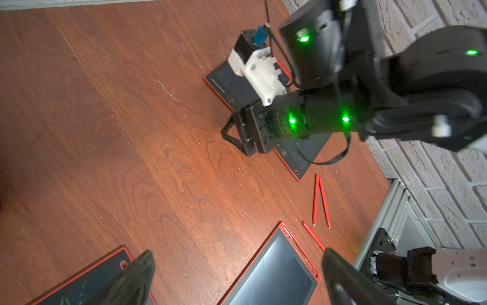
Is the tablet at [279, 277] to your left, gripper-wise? No
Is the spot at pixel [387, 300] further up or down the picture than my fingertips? Down
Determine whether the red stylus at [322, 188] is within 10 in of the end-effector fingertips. No
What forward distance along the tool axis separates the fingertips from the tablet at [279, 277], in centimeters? 12.6 cm
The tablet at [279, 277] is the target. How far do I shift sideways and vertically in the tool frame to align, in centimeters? 7.4 cm right; 24.3 cm down
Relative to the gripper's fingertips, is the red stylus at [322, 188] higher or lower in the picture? Higher
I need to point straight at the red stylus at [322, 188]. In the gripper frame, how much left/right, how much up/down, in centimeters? 19.9 cm right; 16.4 cm down
